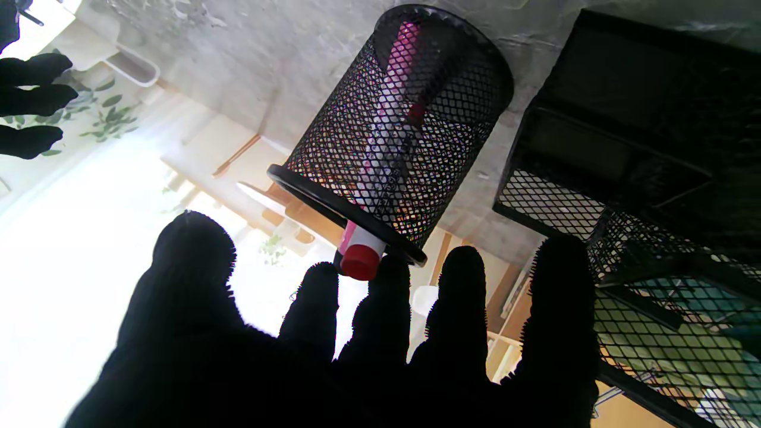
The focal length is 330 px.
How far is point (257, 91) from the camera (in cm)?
41.8
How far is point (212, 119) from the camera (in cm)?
79.4
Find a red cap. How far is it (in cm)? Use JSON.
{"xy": [360, 262], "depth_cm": 12.3}
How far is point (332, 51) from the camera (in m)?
0.223
